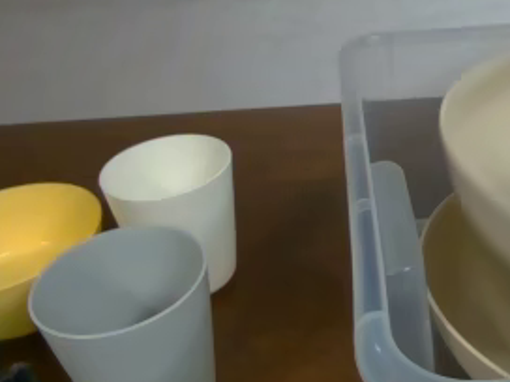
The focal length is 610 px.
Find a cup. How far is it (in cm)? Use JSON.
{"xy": [119, 298], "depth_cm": 29.9}
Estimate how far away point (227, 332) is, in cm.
35.2
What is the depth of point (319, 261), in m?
0.404
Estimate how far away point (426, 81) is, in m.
0.372
